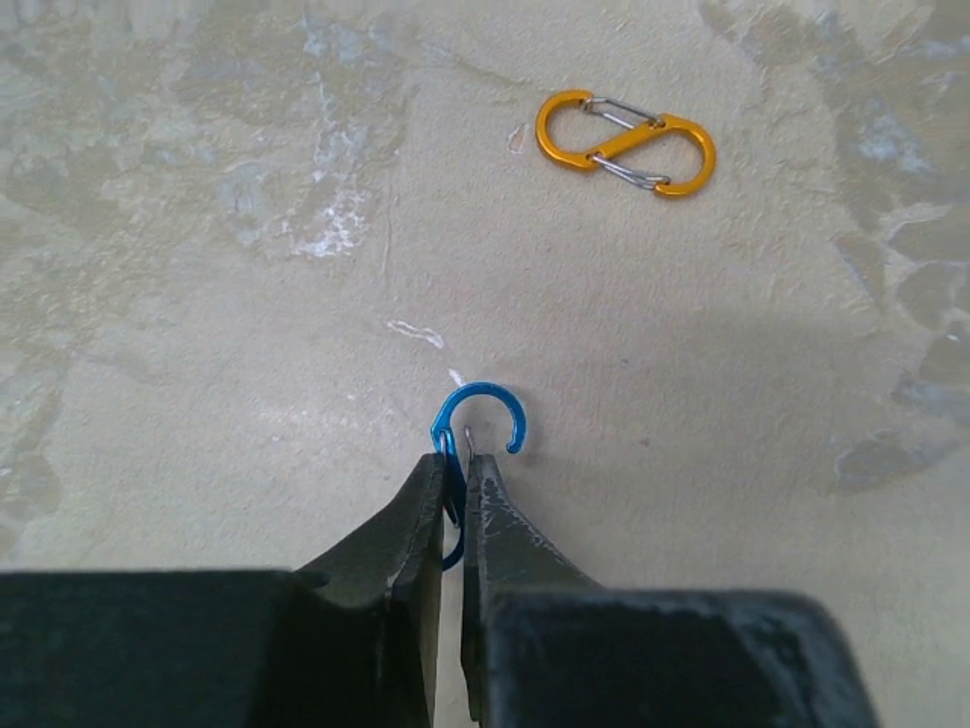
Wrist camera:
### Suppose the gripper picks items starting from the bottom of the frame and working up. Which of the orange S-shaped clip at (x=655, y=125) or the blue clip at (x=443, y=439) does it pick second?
The orange S-shaped clip

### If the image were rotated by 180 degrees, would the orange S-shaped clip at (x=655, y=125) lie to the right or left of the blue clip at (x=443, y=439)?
Left

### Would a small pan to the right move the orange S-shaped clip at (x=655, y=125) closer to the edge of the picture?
No

